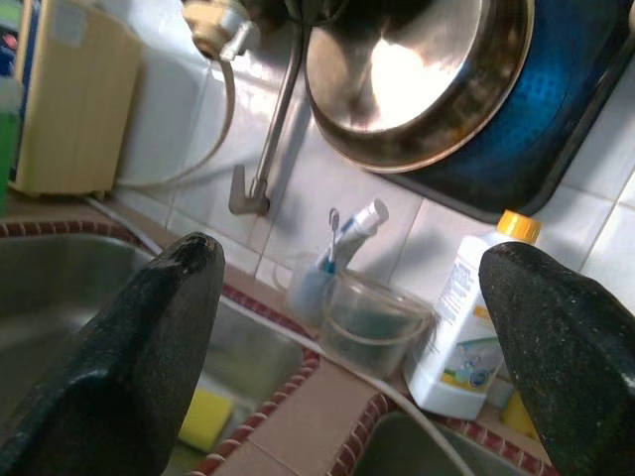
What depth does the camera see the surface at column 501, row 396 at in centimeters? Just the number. 48.8
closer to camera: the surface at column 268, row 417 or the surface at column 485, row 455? surface at column 268, row 417
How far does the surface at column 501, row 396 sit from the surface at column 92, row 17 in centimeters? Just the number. 74.5
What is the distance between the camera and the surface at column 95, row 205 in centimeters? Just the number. 65.6
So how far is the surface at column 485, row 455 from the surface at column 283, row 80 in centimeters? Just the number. 52.0
